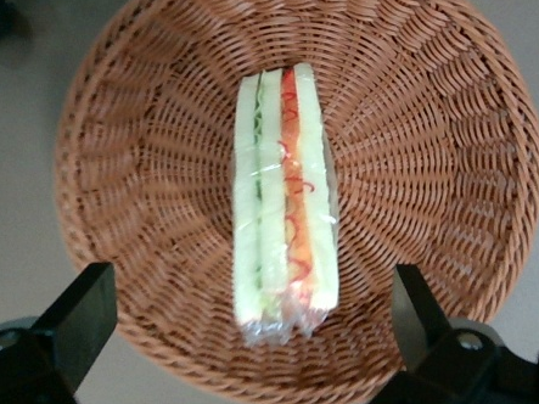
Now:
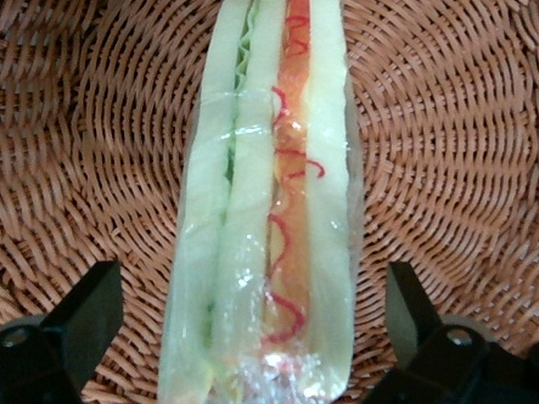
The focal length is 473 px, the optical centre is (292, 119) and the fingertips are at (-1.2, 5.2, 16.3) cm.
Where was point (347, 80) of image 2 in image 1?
[323, 132]
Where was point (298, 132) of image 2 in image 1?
[297, 166]
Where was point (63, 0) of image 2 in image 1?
[134, 93]
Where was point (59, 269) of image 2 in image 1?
[140, 275]
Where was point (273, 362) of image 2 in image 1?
[296, 293]
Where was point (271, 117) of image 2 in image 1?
[280, 159]
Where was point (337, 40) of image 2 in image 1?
[315, 108]
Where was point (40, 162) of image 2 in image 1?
[123, 201]
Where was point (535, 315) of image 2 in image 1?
[466, 273]
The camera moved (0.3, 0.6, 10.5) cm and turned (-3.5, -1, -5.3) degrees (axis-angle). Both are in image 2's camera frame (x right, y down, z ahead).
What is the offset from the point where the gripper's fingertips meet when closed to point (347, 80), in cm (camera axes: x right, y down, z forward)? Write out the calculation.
Same point in image 1: (323, 132)
Lens distortion: small
With the camera's turn undone = (323, 132) rotated by (3.5, 1, 5.3) degrees = (331, 106)
Parallax in y = 106 - 80 = 26 px
Pixels from centre = 106 - 119 = -13 px
Depth = (focal length × move down - pixels from centre × move ahead) / parallax = (473 × 0.6 - (-13) × 10.5) / 26 = (283.8 - (-136.5)) / 26 = 420.3 / 26 = 16.2 cm
Right of the camera = (x - centre x) × depth / focal length = (347 - 292) × 16.2 / 473 = 1.9 cm
Down from the camera = (y - centre y) × depth / focal length = (80 - 119) × 16.2 / 473 = -1.3 cm
Offset = (right, down, depth) - fingertips = (1.9, -1.3, 16.2) - (-1.2, 5.2, 16.3) = (3.1, -6.5, -0.1) cm
Would the fingertips close on that exact spot? no
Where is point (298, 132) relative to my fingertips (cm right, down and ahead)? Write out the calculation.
Same point in image 1: (297, 166)
Lens distortion: small
With the camera's turn undone = (297, 166) rotated by (3.5, 1, 5.3) degrees = (302, 138)
Parallax in y = 138 - 132 = 6 px, too small to triangulate
Depth ≈ 14.6 cm
Right of the camera = (x - centre x) × depth / focal length = (298 - 292) × 14.6 / 473 = 0.2 cm
Down from the camera = (y - centre y) × depth / focal length = (132 - 119) × 14.6 / 473 = 0.4 cm
Offset = (right, down, depth) - fingertips = (0.2, 0.4, 14.6) - (-1.2, 5.2, 16.3) = (1.4, -4.8, -1.7) cm
Would the fingertips close on that exact spot? no
